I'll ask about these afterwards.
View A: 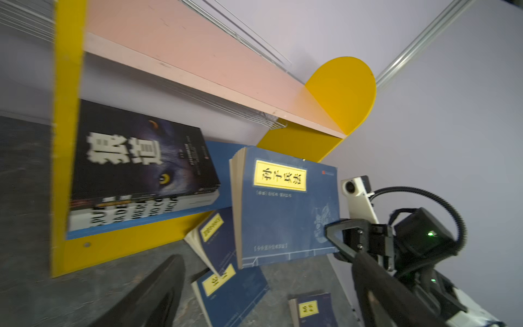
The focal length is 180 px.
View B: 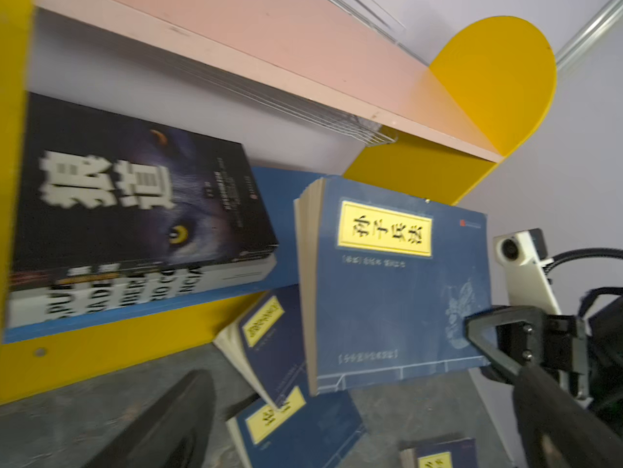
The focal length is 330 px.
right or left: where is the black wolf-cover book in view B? left
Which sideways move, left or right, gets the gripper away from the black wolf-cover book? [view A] right
